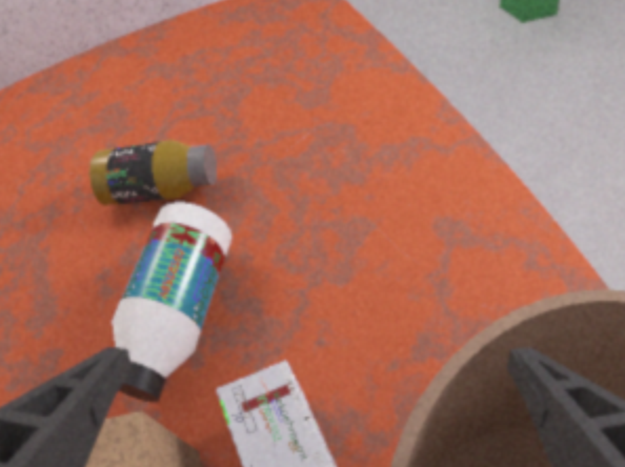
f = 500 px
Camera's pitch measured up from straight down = 39 degrees
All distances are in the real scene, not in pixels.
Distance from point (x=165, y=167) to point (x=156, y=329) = 13 cm
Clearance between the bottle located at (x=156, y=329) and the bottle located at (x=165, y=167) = 4 cm
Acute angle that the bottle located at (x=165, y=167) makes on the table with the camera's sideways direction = 1 degree
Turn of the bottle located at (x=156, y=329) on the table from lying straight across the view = 79 degrees
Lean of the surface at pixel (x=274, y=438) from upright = 90 degrees
